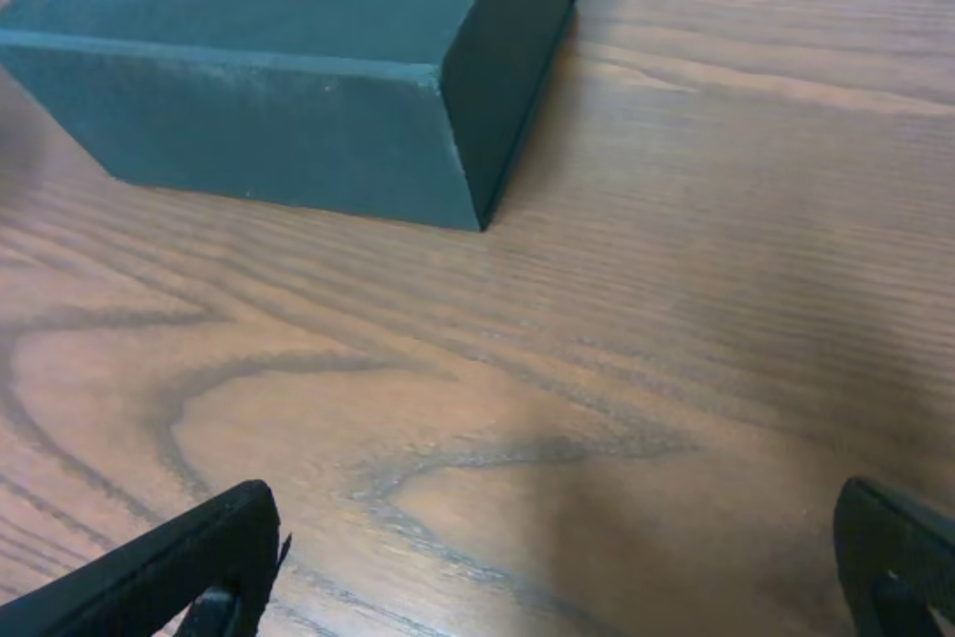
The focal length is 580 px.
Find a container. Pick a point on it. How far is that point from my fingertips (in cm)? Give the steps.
Where the fingertips would meet: pixel (545, 527), depth ≈ 9.5 cm
Container: pixel (287, 89), depth ≈ 20.4 cm
Forward = object depth - fingertip depth = 20.4 - 9.5 = 10.9 cm
Right of the fingertips ≈ -9.3 cm
Down from the fingertips ≈ -11.6 cm
Total distance = √(forward² + right² + down²) = √(10.9² + (-9.3)² + (-11.6)²) = 18.4 cm
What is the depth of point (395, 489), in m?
0.196
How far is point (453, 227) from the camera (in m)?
0.251
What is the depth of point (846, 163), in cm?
25.1
